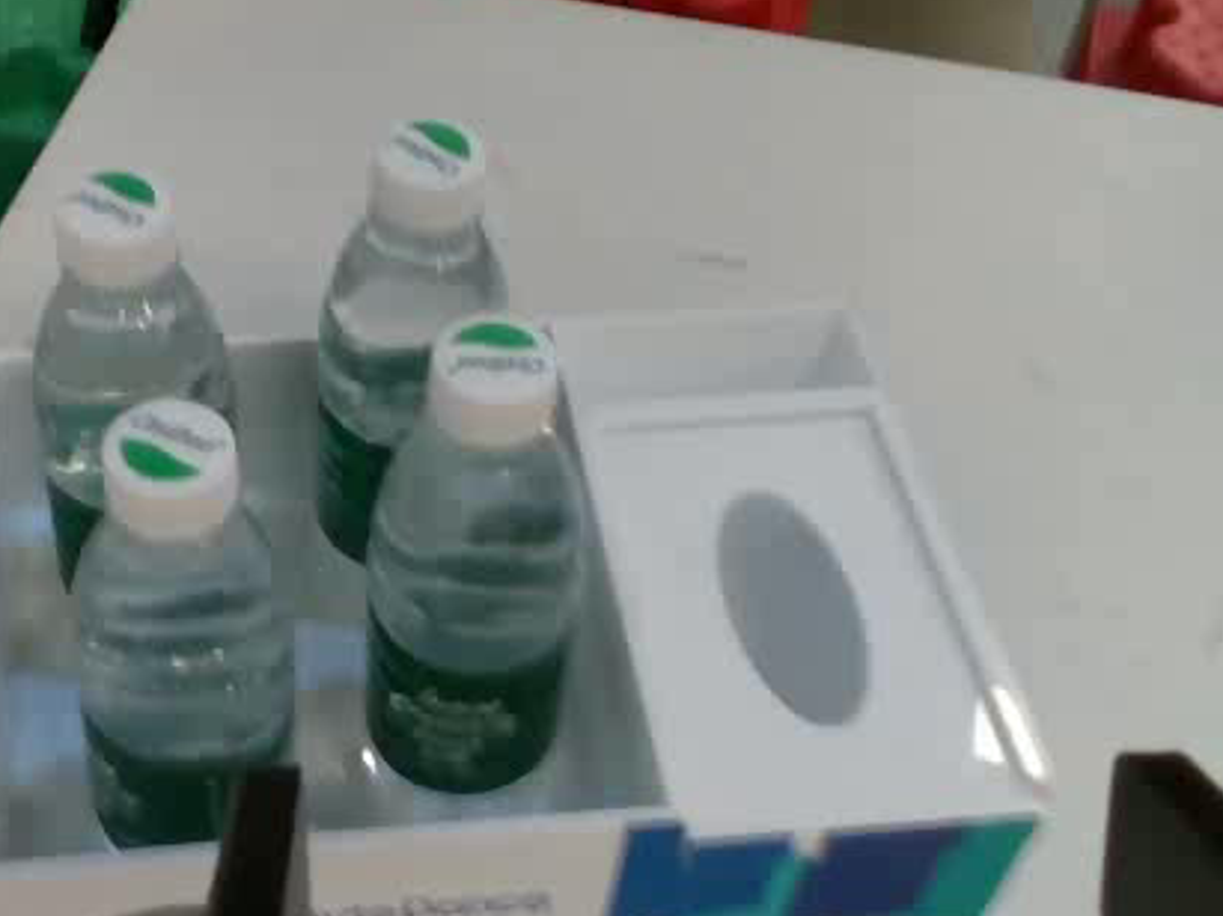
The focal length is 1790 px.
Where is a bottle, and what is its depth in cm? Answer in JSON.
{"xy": [183, 640], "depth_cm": 45.2}
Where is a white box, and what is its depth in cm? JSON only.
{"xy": [831, 765], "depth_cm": 50.3}
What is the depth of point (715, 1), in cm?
98.2
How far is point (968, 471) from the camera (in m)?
0.677
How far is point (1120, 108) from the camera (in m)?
0.830
